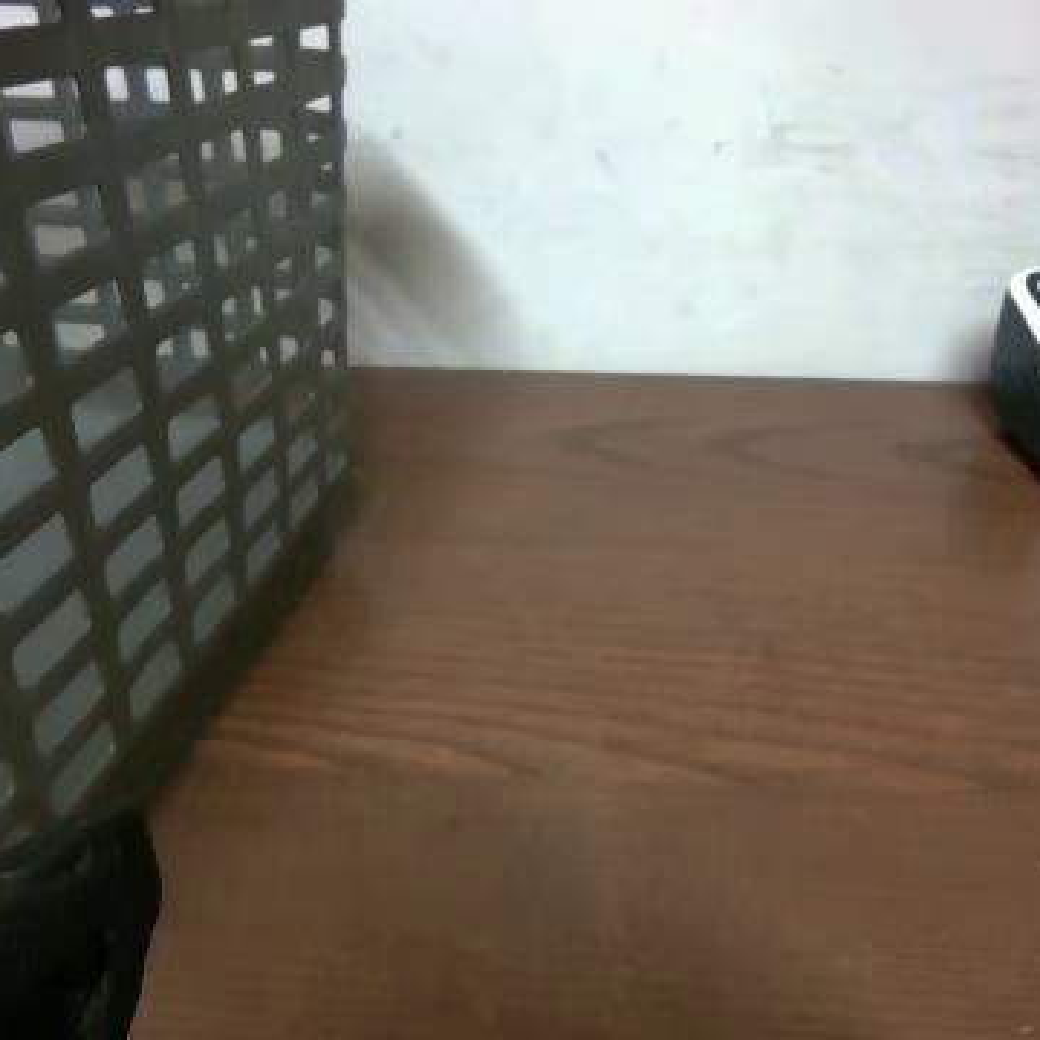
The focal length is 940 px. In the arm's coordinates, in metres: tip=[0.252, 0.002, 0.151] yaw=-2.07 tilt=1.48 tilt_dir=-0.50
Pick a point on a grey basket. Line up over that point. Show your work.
Grey basket: pixel (13, 434)
Going straight down, the gripper lands: below the picture
Offset right in the picture ≈ -0.127 m
Offset up in the picture ≈ 0.119 m
Picture right, in the arm's axes = (cos(yaw), sin(yaw)) = (cos(-2.07), sin(-2.07)) = (-0.479, -0.878)
Picture up, in the arm's axes = (-sin(yaw), cos(yaw)) = (0.878, -0.479)
Move = offset right × picture right + offset up × picture up = -0.127 × (-0.479, -0.878) + 0.119 × (0.878, -0.479) = (0.165, 0.055) m
Goal = tip + move = (0.252, 0.002) + (0.165, 0.055) = (0.417, 0.057) m
Length of the move = √(0.165² + 0.055²) = 0.174 m
Lined up before the move (within 0.02 m)? 0.174 ≥ 0.02, so no
